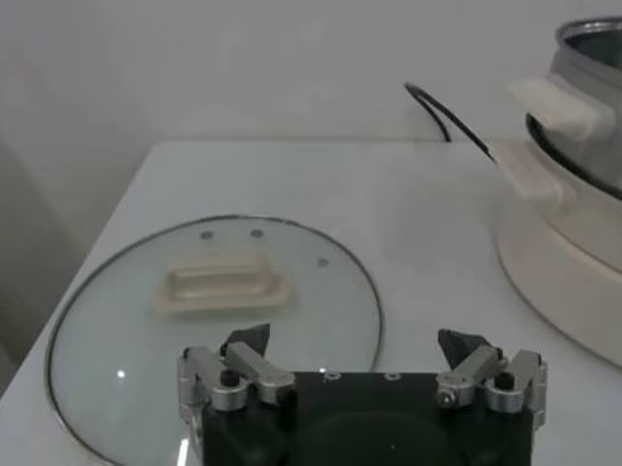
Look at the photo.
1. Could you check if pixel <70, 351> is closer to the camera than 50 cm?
Yes.
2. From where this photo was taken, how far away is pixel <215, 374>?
15.5 cm.
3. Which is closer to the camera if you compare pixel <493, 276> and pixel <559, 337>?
Pixel <559, 337>.
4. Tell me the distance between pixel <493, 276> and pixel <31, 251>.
77.5 cm.
